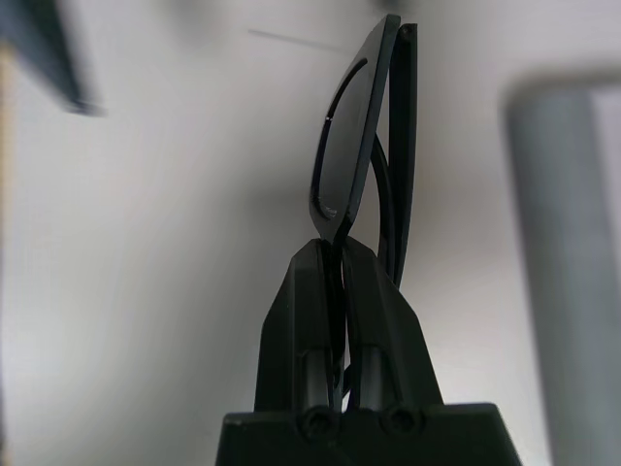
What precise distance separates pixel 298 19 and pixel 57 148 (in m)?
0.11

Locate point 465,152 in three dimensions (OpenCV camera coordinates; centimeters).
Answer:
(6.9, -3.4, 16.4)

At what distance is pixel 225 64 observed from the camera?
6.26 inches

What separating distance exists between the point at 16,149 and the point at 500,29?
209 millimetres

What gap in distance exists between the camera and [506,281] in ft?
0.55

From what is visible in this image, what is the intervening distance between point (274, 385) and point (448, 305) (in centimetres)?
11.3

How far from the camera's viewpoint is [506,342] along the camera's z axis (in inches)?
6.57

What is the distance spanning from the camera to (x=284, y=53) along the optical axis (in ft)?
0.52

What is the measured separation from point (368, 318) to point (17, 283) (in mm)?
150

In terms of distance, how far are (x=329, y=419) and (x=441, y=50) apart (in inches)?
6.11

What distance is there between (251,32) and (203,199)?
7.3 cm

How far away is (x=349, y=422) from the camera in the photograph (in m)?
0.06

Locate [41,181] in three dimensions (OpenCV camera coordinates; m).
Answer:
(-0.110, -0.021, 0.158)

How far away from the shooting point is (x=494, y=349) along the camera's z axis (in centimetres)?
16.6

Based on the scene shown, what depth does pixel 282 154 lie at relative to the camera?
161mm

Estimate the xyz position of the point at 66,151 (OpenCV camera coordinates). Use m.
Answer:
(-0.100, -0.034, 0.158)

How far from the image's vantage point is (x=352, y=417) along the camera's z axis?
63 mm

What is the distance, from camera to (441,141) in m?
0.16
